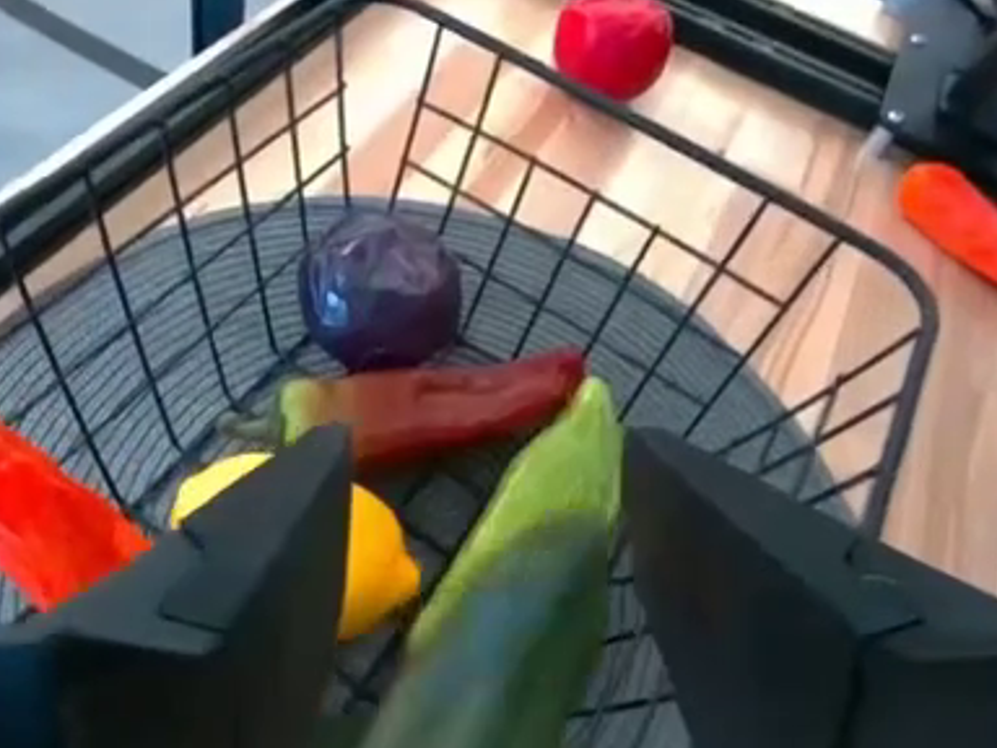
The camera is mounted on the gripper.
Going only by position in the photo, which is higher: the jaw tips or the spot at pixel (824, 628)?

The jaw tips

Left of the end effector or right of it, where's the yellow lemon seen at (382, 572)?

Left

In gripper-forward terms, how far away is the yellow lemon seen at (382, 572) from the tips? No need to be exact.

About 12 cm

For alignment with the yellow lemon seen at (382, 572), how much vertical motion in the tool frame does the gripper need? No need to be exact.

Down by 11 cm

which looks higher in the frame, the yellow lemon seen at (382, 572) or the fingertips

The fingertips

